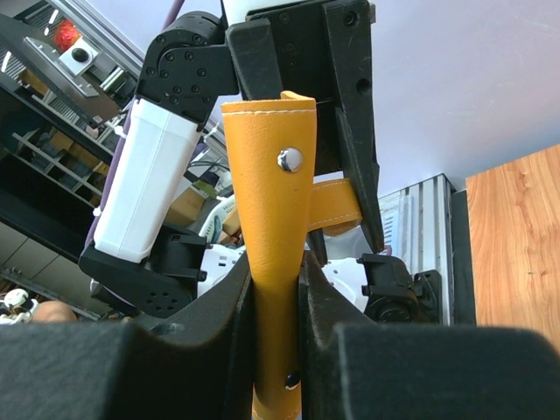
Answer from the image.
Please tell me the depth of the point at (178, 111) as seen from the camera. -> Estimated at 29.5 cm.
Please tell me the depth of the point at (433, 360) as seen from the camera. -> Estimated at 3.1 cm.
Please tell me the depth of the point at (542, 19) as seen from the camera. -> Estimated at 46.3 cm.
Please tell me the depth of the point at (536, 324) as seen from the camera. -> Estimated at 42.2 cm.
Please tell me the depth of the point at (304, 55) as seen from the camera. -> Estimated at 19.7 cm.
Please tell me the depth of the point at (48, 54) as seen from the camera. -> Estimated at 60.9 cm.
